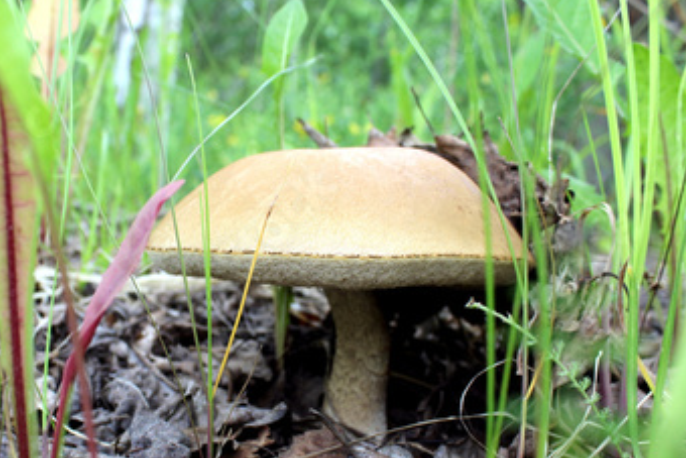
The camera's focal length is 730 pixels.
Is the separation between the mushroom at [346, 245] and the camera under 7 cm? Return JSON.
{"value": false}
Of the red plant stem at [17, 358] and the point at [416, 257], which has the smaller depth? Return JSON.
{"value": "red plant stem at [17, 358]"}
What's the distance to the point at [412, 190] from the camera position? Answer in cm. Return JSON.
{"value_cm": 18.5}
